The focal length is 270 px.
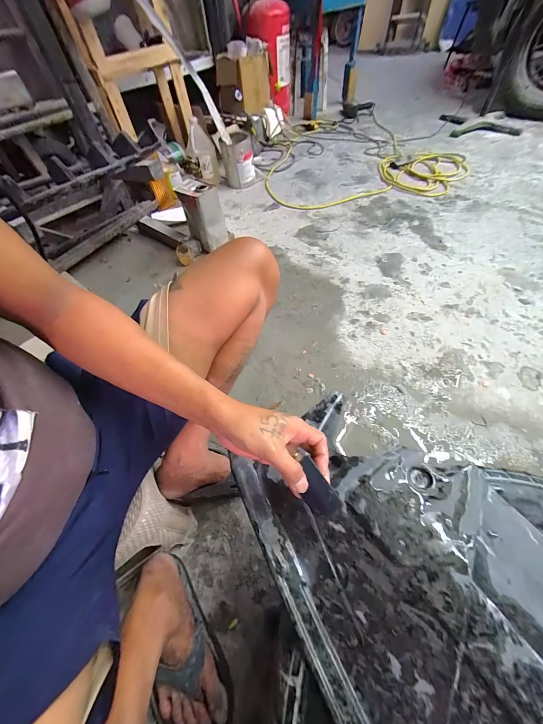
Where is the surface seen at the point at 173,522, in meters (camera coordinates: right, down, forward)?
(-0.186, 0.304, 0.508)

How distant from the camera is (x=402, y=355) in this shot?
780 mm

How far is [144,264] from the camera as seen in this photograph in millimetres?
1209

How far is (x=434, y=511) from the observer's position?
345mm

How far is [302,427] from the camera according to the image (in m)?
0.322

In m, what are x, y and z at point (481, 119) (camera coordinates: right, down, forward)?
(1.354, -1.562, 1.728)

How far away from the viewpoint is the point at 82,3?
1010mm

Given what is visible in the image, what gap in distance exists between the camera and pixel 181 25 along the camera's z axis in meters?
1.098

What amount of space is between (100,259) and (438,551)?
146.0 centimetres

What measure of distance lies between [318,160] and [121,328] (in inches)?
71.86

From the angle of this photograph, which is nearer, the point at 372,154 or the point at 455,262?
the point at 455,262

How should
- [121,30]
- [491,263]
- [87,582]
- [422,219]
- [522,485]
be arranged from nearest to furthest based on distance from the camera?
[87,582] → [522,485] → [491,263] → [422,219] → [121,30]

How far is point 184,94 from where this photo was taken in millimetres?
1406

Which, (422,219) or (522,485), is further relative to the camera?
(422,219)

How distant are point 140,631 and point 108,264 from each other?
4.179ft

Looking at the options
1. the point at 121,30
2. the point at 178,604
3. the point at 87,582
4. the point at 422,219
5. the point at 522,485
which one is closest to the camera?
the point at 87,582

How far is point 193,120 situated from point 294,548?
1.785m

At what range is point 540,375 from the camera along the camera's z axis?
72.4 centimetres

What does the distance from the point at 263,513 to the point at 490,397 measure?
26.37 inches

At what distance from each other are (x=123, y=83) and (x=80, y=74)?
54.7 cm

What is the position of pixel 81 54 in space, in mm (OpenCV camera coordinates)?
(-794, -1284, 1118)

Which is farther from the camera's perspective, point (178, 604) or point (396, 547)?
point (178, 604)

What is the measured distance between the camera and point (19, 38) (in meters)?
1.076
